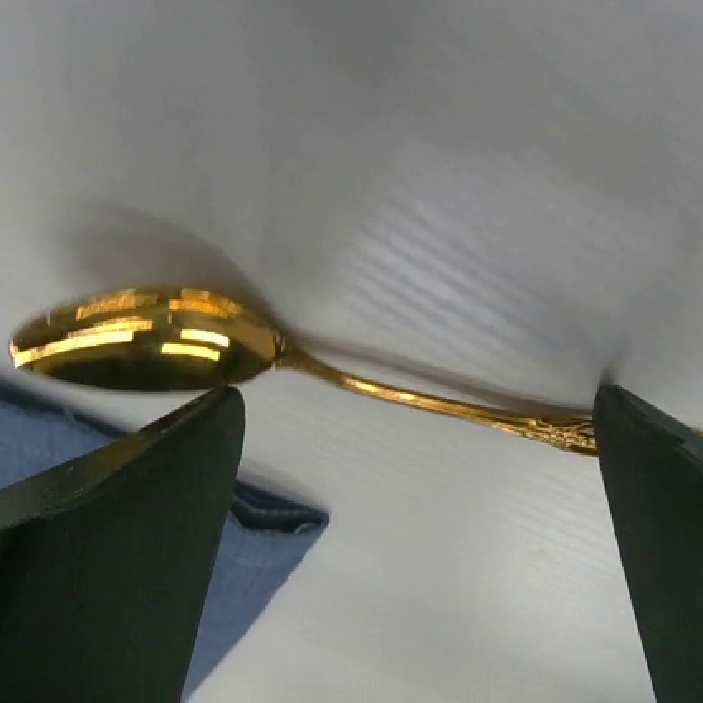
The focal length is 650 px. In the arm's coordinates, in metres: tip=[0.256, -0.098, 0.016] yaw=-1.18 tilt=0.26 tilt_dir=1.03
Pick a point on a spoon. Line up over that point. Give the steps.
Spoon: pixel (402, 392)
Spot straight below the gripper: (421, 380)
Error right in the image: about -0.004 m
Error up in the image: about -0.004 m
Image right, in the arm's axes = (cos(yaw), sin(yaw)) = (cos(-1.18), sin(-1.18)) = (0.381, -0.925)
Image up, in the arm's axes = (-sin(yaw), cos(yaw)) = (0.925, 0.381)
Move = error right * image right + error up * image up = -0.004 * (0.381, -0.925) + (-0.004) * (0.925, 0.381) = (-0.005, 0.002) m
Goal = tip + move = (0.256, -0.098) + (-0.005, 0.002) = (0.251, -0.096) m
Length of the move = sqrt((-0.005)^2 + 0.002^2) = 0.005 m
Lined up before moving (within 0.02 m)? 0.005 < 0.02, so yes
